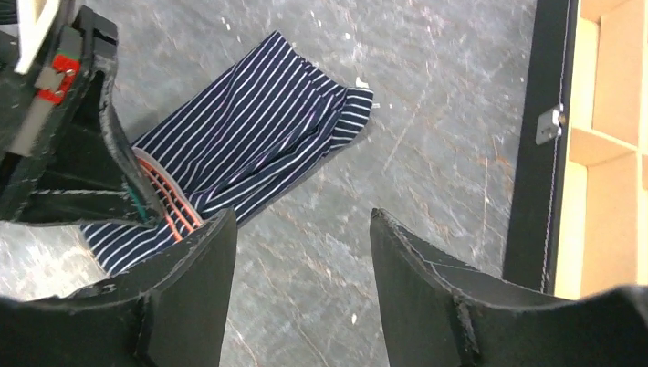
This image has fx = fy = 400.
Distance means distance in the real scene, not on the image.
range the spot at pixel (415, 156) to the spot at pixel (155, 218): 0.199 m.
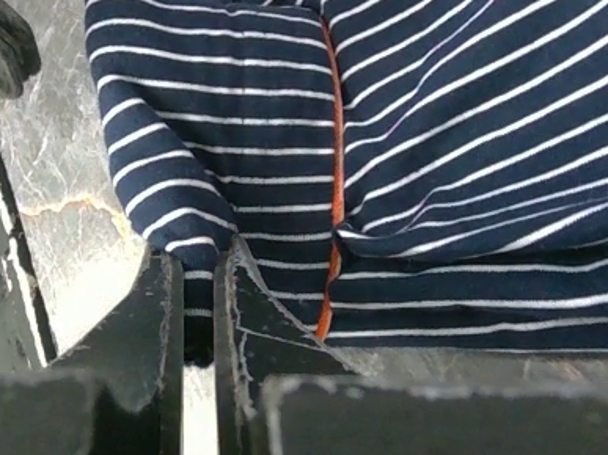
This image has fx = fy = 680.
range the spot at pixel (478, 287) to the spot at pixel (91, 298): 0.133 m.
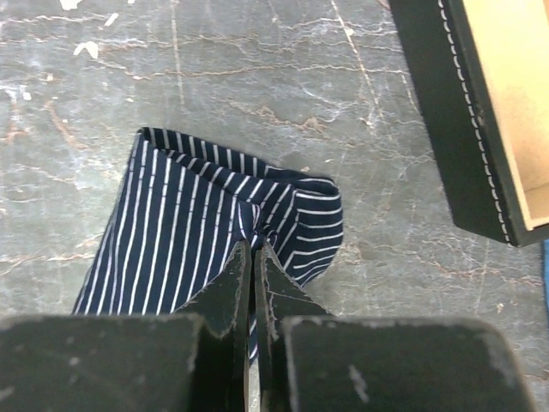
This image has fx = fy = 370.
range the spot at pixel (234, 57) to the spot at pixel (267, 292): 0.131 m.
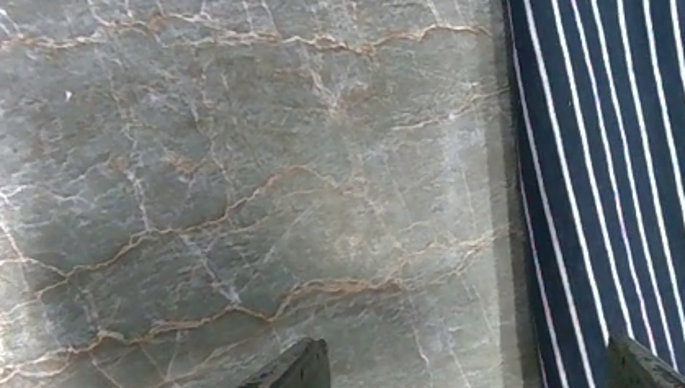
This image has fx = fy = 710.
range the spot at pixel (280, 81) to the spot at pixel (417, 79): 0.032 m.
